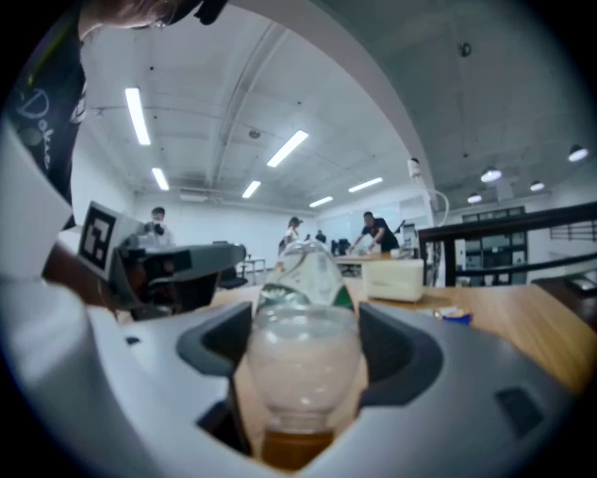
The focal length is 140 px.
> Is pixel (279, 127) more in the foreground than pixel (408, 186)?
Yes.
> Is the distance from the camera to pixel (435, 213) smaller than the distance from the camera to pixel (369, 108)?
No.
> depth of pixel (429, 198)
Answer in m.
Approximately 3.45 m.
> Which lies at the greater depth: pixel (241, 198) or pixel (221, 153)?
Pixel (241, 198).
